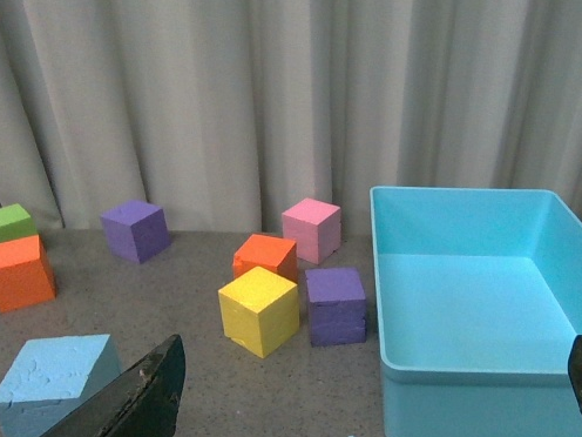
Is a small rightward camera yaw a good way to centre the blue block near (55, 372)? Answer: no
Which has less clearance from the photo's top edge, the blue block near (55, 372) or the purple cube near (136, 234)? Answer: the purple cube
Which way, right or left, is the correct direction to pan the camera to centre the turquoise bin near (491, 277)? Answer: right
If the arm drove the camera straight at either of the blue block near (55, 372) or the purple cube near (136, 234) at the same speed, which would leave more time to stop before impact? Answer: the purple cube
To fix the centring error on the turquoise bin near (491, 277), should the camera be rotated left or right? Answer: right
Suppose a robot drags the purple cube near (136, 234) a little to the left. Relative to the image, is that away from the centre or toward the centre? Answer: away from the centre
